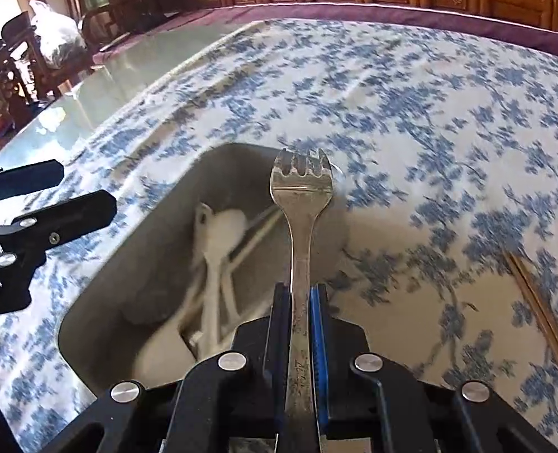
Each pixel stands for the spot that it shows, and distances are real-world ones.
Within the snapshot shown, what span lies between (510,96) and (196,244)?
15.96 inches

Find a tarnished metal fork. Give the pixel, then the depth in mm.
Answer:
(302, 282), 124 mm

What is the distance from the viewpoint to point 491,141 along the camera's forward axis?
11.48 inches

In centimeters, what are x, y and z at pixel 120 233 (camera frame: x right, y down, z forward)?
(-15.8, 0.8, 31.7)

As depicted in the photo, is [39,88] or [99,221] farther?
[39,88]

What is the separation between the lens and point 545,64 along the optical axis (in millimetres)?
384

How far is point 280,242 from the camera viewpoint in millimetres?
265

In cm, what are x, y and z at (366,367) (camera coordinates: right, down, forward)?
(2.1, 3.5, 7.8)

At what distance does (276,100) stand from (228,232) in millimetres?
234

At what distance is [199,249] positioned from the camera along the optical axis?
0.268 meters

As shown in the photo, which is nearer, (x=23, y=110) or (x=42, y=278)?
(x=42, y=278)

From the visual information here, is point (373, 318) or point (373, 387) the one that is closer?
point (373, 387)

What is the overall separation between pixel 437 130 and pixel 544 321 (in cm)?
21.7

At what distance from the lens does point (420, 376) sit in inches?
7.06

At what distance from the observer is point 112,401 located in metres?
0.065

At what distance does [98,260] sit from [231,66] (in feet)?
1.294

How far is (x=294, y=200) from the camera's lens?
0.143 metres

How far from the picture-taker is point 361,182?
29.3 centimetres
